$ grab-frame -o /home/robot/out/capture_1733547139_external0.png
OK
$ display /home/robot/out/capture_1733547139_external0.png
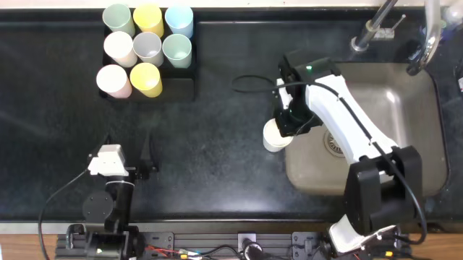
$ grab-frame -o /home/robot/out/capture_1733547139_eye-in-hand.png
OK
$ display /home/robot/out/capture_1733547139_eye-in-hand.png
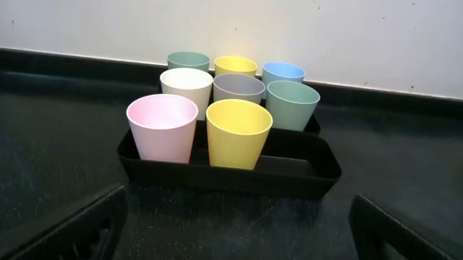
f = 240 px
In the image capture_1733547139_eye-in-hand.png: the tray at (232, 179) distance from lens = 27.3cm
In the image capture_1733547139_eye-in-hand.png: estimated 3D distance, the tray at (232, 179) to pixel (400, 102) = 46.9cm
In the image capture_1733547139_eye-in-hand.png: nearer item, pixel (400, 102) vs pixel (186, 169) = pixel (186, 169)
